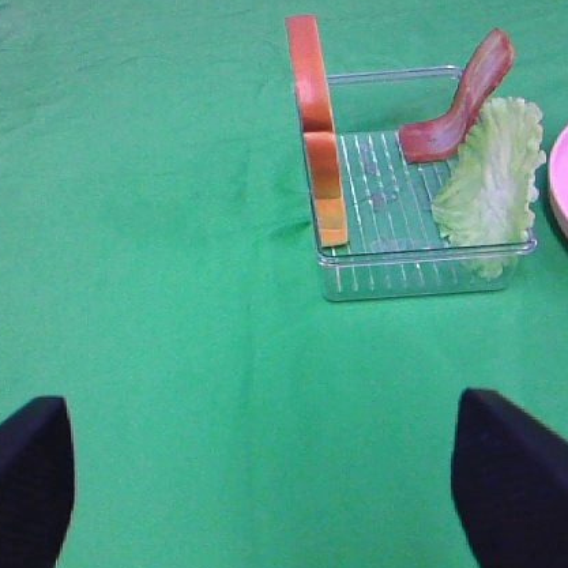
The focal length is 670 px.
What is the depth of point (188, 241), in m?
0.486
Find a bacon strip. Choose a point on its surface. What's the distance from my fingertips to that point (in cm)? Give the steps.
Where the fingertips would meet: at (259, 439), depth ≈ 12.1 cm
Bacon strip: at (461, 96), depth ≈ 51.4 cm
Forward = object depth - fingertip depth = 51.4 - 12.1 = 39.3 cm
Right of the fingertips ≈ 15.3 cm
Down from the fingertips ≈ -15.9 cm
Distance = √(forward² + right² + down²) = √(39.3² + 15.3² + (-15.9)²) = 45.1 cm
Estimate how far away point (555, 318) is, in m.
0.428
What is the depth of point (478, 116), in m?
0.485
